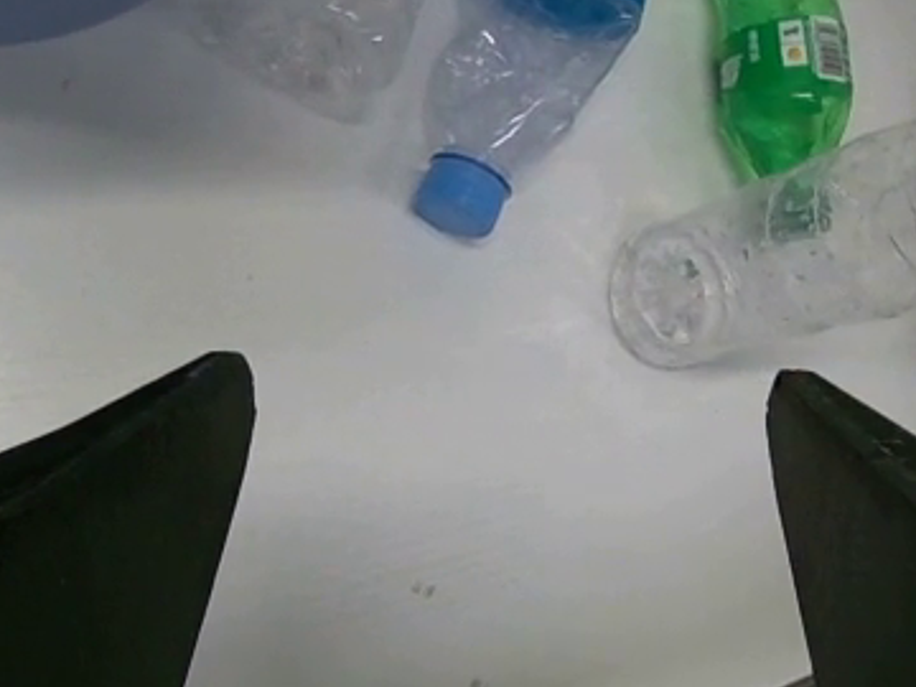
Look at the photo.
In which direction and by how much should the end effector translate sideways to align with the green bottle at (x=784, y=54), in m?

right: 0.11 m

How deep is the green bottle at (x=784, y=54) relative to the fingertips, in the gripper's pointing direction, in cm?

about 28 cm

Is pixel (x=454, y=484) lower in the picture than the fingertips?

yes

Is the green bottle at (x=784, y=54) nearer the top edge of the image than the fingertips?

yes

